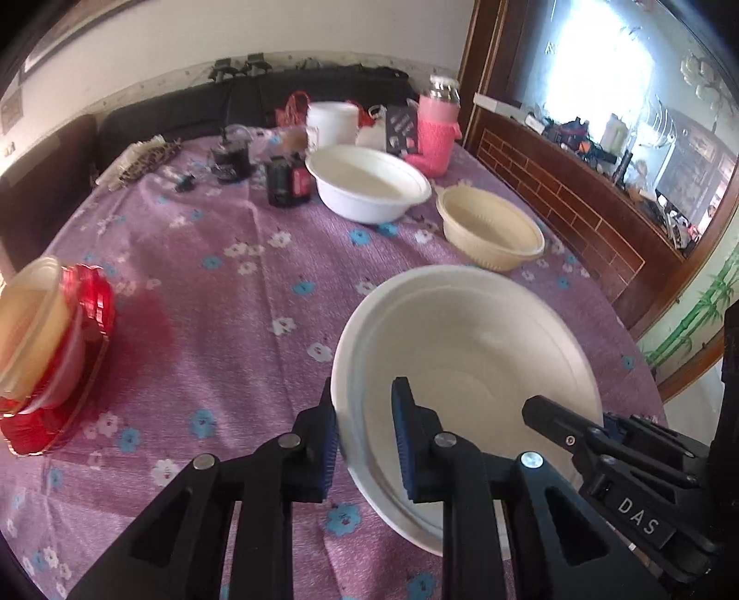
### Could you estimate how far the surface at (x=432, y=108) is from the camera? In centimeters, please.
36.1

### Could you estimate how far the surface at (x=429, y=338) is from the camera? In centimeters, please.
16.6

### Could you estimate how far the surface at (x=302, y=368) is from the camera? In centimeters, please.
21.1

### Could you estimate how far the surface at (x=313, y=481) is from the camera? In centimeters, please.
6.6

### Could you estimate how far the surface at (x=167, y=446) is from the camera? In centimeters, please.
15.1

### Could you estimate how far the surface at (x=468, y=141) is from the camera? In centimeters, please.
127.8

